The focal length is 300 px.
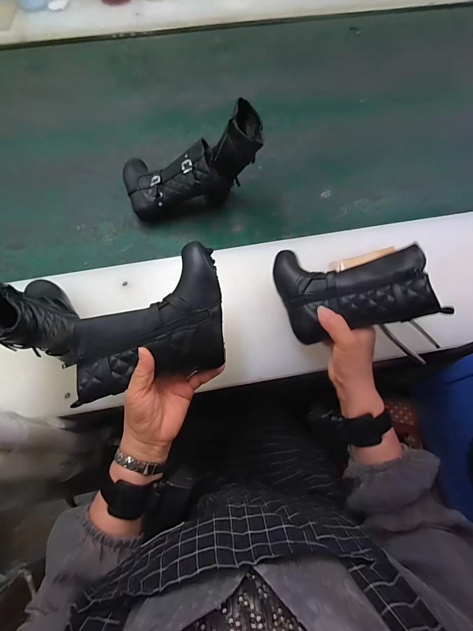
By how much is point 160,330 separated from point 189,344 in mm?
37

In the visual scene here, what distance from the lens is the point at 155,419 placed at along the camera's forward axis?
34.4 centimetres

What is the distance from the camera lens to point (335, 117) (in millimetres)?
793

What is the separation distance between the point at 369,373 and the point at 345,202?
0.426m

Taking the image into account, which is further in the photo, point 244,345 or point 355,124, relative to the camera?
point 355,124

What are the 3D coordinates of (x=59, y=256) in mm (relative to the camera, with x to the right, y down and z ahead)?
(-352, -118, 602)

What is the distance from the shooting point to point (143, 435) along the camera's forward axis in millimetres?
342

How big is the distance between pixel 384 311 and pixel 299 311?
0.108 m

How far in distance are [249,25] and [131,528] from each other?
1.295 meters

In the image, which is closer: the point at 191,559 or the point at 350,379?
the point at 191,559

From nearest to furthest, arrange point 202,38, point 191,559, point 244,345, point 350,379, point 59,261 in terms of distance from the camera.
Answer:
point 191,559, point 350,379, point 244,345, point 59,261, point 202,38

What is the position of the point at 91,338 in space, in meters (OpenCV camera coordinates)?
(-0.175, 0.028, 0.366)

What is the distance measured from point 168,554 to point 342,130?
0.907 meters

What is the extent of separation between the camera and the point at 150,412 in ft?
1.111

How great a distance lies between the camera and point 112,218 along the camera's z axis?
0.640 metres

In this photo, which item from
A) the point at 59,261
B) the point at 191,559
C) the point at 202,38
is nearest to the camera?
the point at 191,559

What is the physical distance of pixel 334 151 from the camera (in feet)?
2.405

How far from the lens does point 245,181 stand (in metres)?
0.667

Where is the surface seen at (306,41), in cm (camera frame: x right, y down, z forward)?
(21.0, -82.8, 91.6)

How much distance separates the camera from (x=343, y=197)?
671mm

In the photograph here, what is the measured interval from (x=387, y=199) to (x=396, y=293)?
417 mm

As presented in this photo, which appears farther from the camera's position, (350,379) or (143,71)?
(143,71)

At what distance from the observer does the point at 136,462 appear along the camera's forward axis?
34.0 cm
